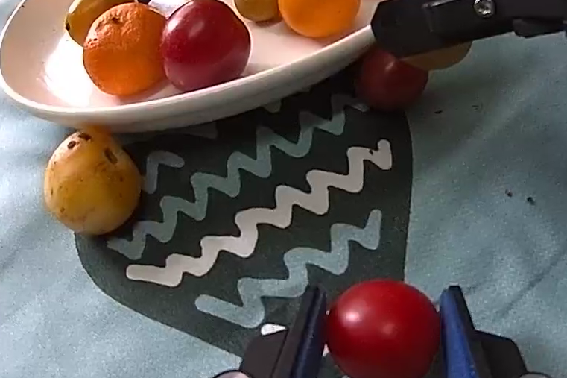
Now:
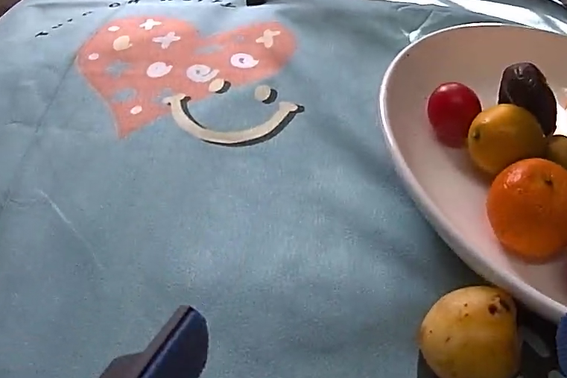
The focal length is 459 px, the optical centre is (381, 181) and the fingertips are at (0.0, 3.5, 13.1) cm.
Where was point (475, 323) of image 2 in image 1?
[62, 166]
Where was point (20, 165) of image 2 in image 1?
out of view
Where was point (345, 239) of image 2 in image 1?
[7, 174]
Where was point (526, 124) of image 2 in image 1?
out of view
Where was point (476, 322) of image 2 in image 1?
[62, 165]
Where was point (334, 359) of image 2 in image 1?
[13, 268]
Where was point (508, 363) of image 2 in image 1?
[107, 184]
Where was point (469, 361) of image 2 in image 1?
[70, 199]
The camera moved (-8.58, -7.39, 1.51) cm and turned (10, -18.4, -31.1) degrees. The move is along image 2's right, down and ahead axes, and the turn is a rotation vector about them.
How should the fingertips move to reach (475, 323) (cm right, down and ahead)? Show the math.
In image 1: (62, 166)
Lens distortion: too large to triangulate
Depth by eye ≈ 14.8 cm
Right of the camera ≈ 3.2 cm
Down from the camera ≈ 4.8 cm
Offset = (right, down, depth) - fingertips = (3.2, 4.8, 14.8) - (0.0, 3.5, 13.1) = (3.2, 1.3, 1.7) cm
Between the fingers? maybe
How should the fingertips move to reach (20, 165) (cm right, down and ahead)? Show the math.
In image 1: out of view, so can't triangulate
Depth by eye ≈ 19.0 cm
Right of the camera ≈ -19.4 cm
Down from the camera ≈ -0.9 cm
Offset = (right, down, depth) - fingertips = (-19.4, -0.9, 19.0) - (0.0, 3.5, 13.1) = (-19.4, -4.4, 5.9) cm
Between the fingers? no
